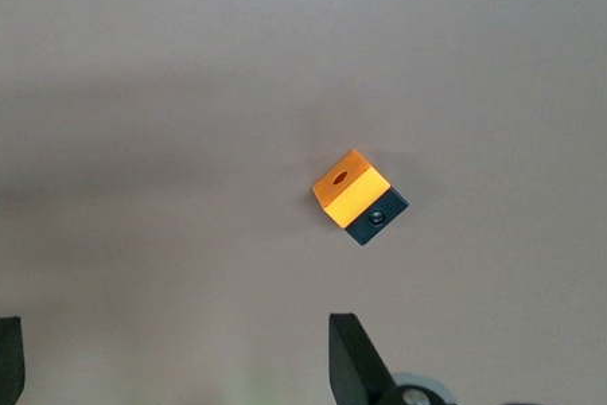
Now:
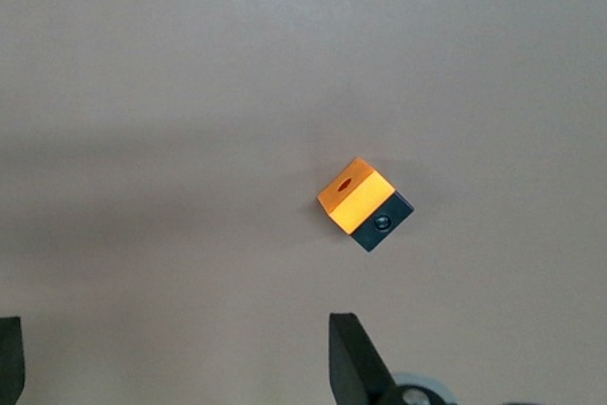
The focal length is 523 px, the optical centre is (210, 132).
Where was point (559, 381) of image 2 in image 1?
[542, 366]
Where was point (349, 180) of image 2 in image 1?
[344, 174]
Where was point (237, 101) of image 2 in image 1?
[233, 92]
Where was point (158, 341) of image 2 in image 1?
[151, 326]
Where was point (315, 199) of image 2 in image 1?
[310, 191]
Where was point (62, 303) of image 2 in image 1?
[56, 290]
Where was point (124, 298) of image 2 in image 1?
[118, 285]
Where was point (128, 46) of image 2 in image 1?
[121, 34]
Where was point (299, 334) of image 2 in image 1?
[291, 321]
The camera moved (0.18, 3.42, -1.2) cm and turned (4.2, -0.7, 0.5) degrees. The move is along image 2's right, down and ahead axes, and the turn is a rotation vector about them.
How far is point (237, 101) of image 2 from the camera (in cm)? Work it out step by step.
Match in image 1: (233, 92)
Lens distortion: small
Without the rotation = (233, 92) rotated by (-4.2, 0.7, -0.5) degrees = (239, 130)
Parallax in y = 130 - 101 = 29 px
Pixels from centre = 130 - 132 = -2 px
Depth = (focal length * move down - pixels from centre * move ahead) / parallax = (523 * 3.42 - (-2) * (-1.2)) / 29 = (1788.66 - 2.4) / 29 = 1786.26 / 29 = 61.6 cm
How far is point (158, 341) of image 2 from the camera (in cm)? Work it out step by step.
Match in image 1: (151, 326)
Lens distortion: small
Without the rotation = (151, 326) rotated by (-4.2, 0.7, -0.5) degrees = (158, 371)
Parallax in y = 371 - 341 = 30 px
Pixels from centre = 371 - 132 = 239 px
Depth = (focal length * move down - pixels from centre * move ahead) / parallax = (523 * 3.42 - 239 * (-1.2)) / 30 = (1788.66 - (-286.8)) / 30 = 2075.46 / 30 = 69.2 cm
